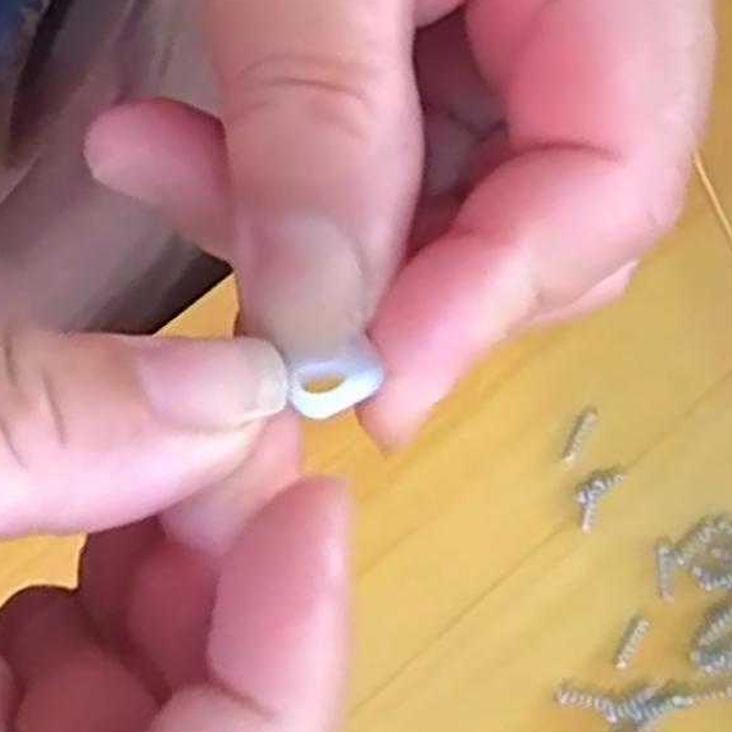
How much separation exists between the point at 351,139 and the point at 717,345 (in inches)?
5.87

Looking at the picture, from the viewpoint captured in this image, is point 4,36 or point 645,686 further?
point 645,686

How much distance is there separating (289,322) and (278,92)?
26 millimetres

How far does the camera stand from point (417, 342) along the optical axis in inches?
4.35

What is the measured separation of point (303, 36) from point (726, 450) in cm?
15.7

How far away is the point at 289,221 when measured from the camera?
0.12 meters

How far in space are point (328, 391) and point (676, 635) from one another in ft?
0.45

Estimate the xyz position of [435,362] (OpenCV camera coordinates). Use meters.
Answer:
(0.007, 0.000, 0.110)

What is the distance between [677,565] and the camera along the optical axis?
0.725 feet

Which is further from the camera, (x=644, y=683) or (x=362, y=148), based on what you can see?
(x=644, y=683)

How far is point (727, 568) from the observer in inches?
8.66

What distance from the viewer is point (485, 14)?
0.12 m

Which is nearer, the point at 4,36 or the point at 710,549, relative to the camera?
the point at 4,36

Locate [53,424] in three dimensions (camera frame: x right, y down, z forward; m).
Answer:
(-0.031, 0.006, 0.097)

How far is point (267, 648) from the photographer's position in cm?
9.2

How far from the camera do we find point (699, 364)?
234mm

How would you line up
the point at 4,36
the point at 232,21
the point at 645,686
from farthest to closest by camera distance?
the point at 645,686
the point at 4,36
the point at 232,21

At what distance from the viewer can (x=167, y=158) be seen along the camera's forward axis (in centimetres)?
12.6

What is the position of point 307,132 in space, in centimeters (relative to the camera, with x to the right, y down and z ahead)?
(-0.7, -2.6, 11.2)

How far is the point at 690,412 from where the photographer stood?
0.23 m

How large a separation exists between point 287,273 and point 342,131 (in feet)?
0.06

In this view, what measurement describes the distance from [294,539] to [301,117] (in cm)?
4.7

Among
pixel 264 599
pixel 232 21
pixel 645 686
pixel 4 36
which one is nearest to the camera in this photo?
pixel 264 599
